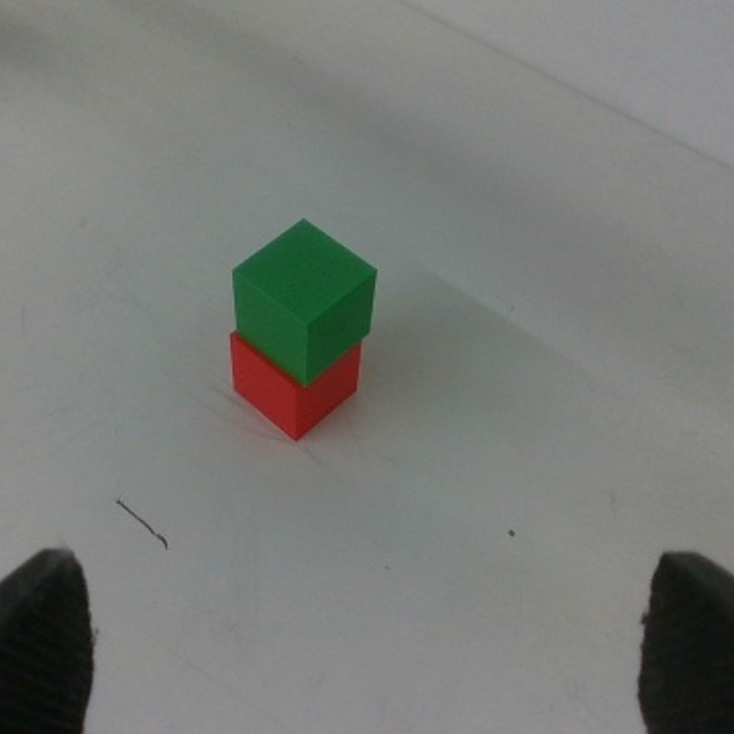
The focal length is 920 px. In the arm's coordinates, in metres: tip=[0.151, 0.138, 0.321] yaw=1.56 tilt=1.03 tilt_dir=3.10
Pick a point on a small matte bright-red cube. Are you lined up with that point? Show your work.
Small matte bright-red cube: pixel (292, 404)
Where the gripper would land, going straight down: below the image
Offset right in the image ≈ -0.011 m
Offset up in the image ≈ 0.238 m
Image right, in the arm's axes = (cos(yaw), sin(yaw)) = (cos(1.56), sin(1.56)) = (0.011, 1.000)
Image up, in the arm's axes = (-sin(yaw), cos(yaw)) = (-1.000, 0.011)
Move = offset right × image right + offset up × image up = -0.011 × (0.011, 1.000) + 0.238 × (-1.000, 0.011) = (-0.238, -0.008) m
Target = tip + move = (0.151, 0.138) + (-0.238, -0.008) = (-0.087, 0.130) m
Length of the move = √((-0.238)² + (-0.008)²) = 0.238 m
Lined up (within 0.02 m)? 0.238 ≥ 0.02, so no
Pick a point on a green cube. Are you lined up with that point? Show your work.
Green cube: pixel (302, 284)
Where the gripper would land, going straight down: below the image
Offset right in the image ≈ -0.008 m
Offset up in the image ≈ 0.252 m
Image right, in the arm's axes = (cos(yaw), sin(yaw)) = (cos(1.56), sin(1.56)) = (0.011, 1.000)
Image up, in the arm's axes = (-sin(yaw), cos(yaw)) = (-1.000, 0.011)
Move = offset right × image right + offset up × image up = -0.008 × (0.011, 1.000) + 0.252 × (-1.000, 0.011) = (-0.252, -0.005) m
Target = tip + move = (0.151, 0.138) + (-0.252, -0.005) = (-0.101, 0.133) m
Length of the move = √((-0.252)² + (-0.005)²) = 0.252 m
Lined up (within 0.02 m)? 0.252 ≥ 0.02, so no
